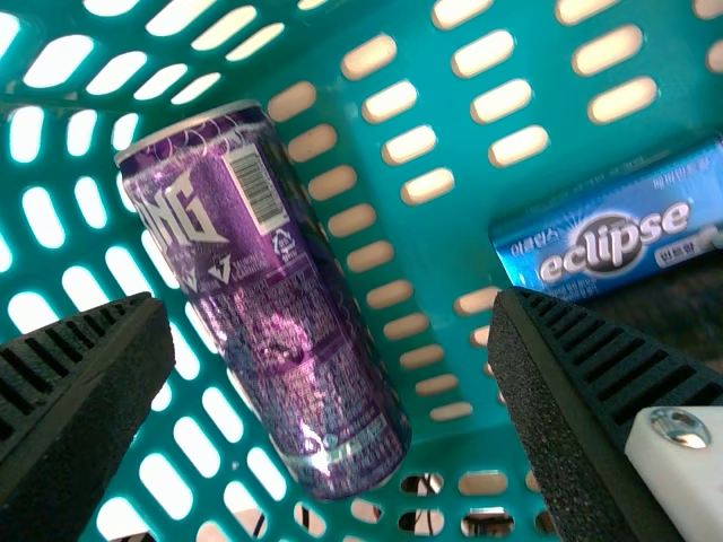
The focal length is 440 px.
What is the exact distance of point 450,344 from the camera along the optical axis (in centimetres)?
20.4

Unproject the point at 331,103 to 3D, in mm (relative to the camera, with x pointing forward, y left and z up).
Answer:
(170, 12, 62)

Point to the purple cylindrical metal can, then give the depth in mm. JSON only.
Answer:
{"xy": [267, 300], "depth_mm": 147}

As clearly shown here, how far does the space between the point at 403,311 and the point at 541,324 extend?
10.3 cm

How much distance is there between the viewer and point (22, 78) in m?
0.103

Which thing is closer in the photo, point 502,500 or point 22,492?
point 22,492

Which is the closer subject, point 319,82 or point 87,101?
point 87,101

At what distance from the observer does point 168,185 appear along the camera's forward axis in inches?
5.30

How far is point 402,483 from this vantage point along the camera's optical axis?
0.214 meters

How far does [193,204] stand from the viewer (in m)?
0.136

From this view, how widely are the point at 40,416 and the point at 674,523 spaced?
9.6 centimetres

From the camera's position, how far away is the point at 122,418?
0.092 m

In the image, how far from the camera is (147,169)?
13.5 cm

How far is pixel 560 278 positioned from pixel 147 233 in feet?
0.521

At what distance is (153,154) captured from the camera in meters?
0.133

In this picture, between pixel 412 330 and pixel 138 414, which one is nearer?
pixel 138 414

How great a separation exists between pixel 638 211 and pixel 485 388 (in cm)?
10.6

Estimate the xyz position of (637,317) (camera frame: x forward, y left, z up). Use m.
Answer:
(0.143, -0.091, -0.018)
